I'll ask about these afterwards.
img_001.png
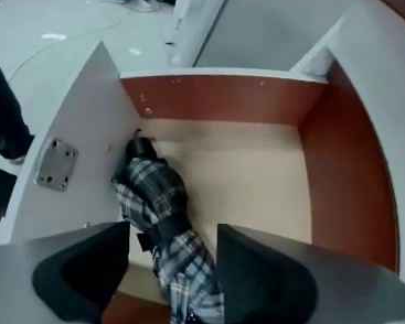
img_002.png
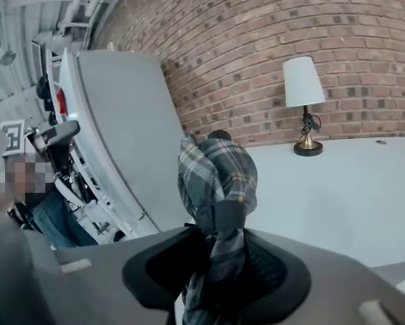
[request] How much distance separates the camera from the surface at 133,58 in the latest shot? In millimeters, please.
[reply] 557 millimeters
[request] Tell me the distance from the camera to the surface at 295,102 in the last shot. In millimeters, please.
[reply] 361 millimeters
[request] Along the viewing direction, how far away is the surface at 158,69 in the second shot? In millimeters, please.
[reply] 691 millimeters
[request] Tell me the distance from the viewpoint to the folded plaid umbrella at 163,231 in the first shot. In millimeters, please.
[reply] 183 millimeters
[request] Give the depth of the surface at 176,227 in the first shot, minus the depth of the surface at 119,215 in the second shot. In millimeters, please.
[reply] -682 millimeters
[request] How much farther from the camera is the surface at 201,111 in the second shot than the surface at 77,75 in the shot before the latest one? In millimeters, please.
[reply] 652 millimeters
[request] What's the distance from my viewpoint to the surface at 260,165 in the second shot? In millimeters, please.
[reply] 510 millimeters
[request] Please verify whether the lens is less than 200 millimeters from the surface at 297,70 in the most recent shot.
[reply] nope
